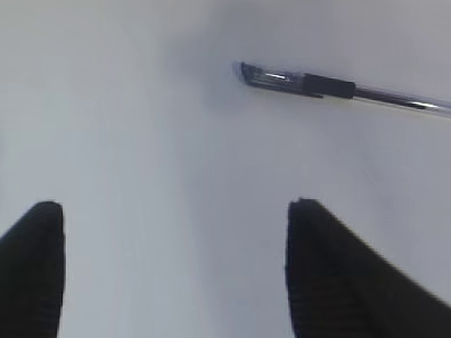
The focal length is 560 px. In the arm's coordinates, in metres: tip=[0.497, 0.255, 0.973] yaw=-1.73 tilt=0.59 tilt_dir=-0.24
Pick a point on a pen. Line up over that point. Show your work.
Pen: pixel (365, 90)
Going straight down, the gripper lands at: (151, 226)
Gap right in the picture ≈ 0.126 m
Gap up in the picture ≈ 0.080 m
Picture right, in the arm's axes = (cos(yaw), sin(yaw)) = (cos(-1.73), sin(-1.73)) = (-0.159, -0.987)
Picture up, in the arm's axes = (-sin(yaw), cos(yaw)) = (0.987, -0.159)
Move = gap right * picture right + gap up * picture up = 0.126 * (-0.159, -0.987) + 0.080 * (0.987, -0.159) = (0.059, -0.137) m
New position = tip + move = (0.497, 0.255) + (0.059, -0.137) = (0.556, 0.118) m
Length of the move = sqrt(0.059^2 + (-0.137)^2) = 0.149 m
Lined up already (within 0.02 m)? 0.149 >= 0.02, so no
